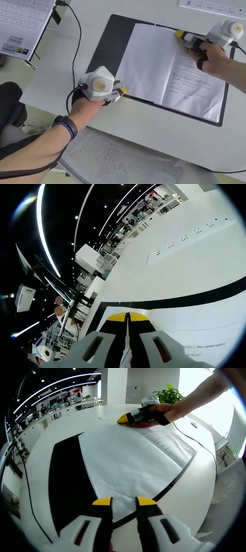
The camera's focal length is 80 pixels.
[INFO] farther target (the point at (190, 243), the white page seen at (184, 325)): point at (190, 243)
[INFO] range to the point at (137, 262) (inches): 10.8
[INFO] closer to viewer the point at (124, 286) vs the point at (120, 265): point at (124, 286)
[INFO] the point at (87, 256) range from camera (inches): 161.9
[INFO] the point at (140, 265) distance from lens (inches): 9.4
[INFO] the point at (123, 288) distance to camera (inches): 9.1
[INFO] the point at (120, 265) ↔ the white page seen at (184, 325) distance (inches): 17.1
